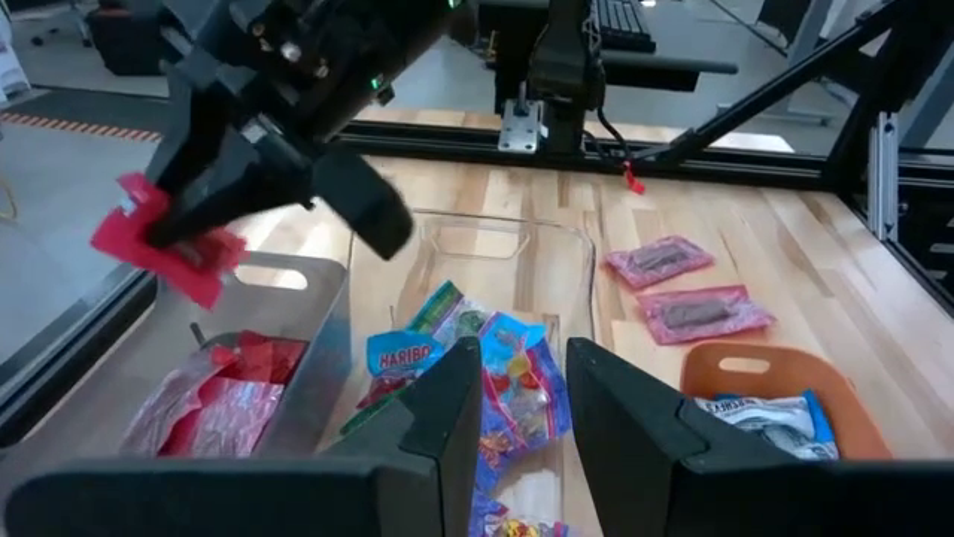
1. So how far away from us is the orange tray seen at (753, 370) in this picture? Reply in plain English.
I'd say 33.2 cm.
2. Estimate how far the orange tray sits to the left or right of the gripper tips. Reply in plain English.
About 17.8 cm right, I think.
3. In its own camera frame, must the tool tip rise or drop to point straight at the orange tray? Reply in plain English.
The gripper should go down.
